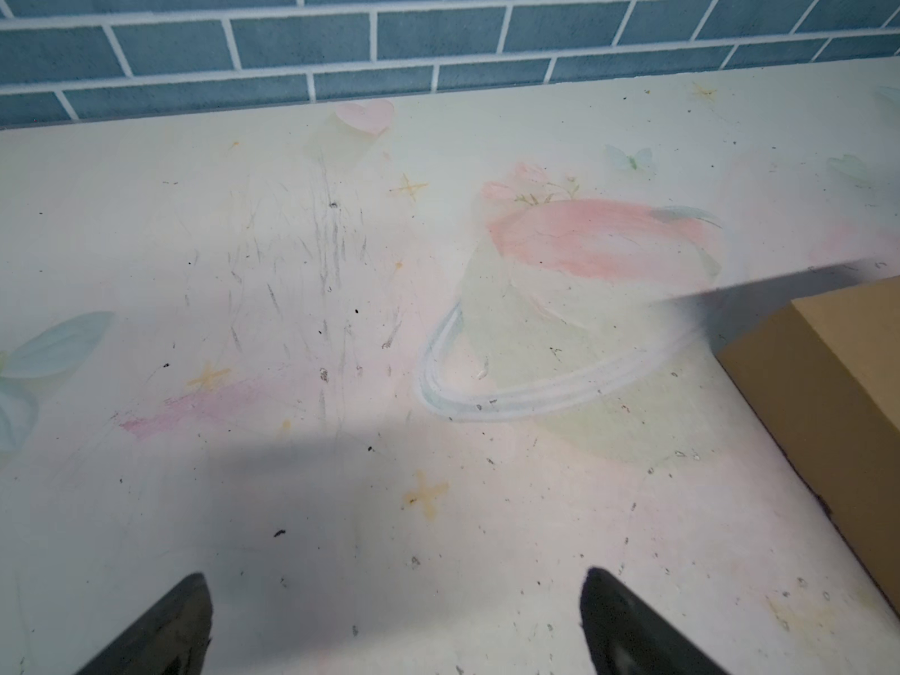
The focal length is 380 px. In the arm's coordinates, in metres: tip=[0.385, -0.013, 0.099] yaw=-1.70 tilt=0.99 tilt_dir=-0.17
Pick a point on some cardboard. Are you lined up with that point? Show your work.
Cardboard: at (837, 371)
Where the gripper would land, going straight down: (385, 583)
Offset right in the picture ≈ 0.212 m
Offset up in the picture ≈ 0.080 m
Picture right, in the arm's axes = (cos(yaw), sin(yaw)) = (cos(-1.70), sin(-1.70)) = (-0.129, -0.992)
Picture up, in the arm's axes = (-sin(yaw), cos(yaw)) = (0.992, -0.129)
Move = offset right * picture right + offset up * picture up = 0.212 * (-0.129, -0.992) + 0.080 * (0.992, -0.129) = (0.052, -0.221) m
New position = tip + move = (0.385, -0.013) + (0.052, -0.221) = (0.437, -0.234) m
Distance to move = sqrt(0.052^2 + (-0.221)^2) = 0.227 m
Lined up (within 0.02 m)? 0.227 >= 0.02, so no
